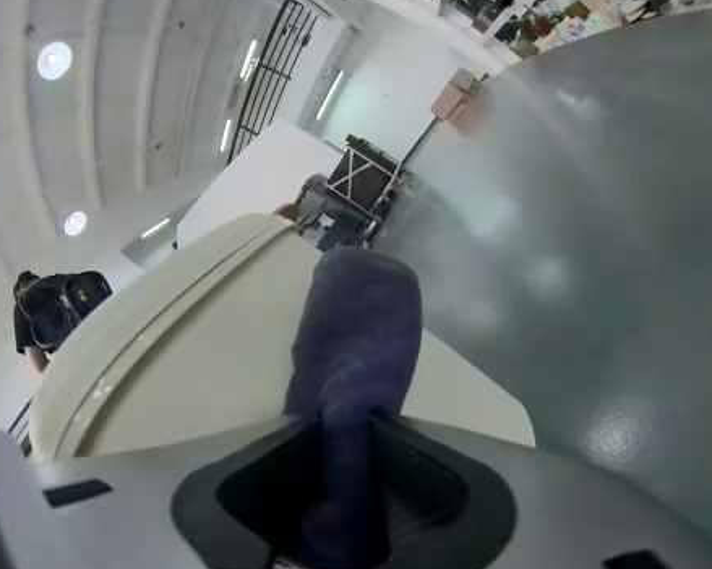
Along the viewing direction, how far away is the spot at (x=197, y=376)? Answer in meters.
I'd say 0.09 m.
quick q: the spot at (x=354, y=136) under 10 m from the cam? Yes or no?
yes
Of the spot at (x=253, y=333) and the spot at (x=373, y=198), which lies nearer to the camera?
The spot at (x=253, y=333) is the nearer one.
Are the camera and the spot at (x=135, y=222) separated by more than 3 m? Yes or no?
yes
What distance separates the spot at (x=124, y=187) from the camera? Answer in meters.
About 4.60 m.
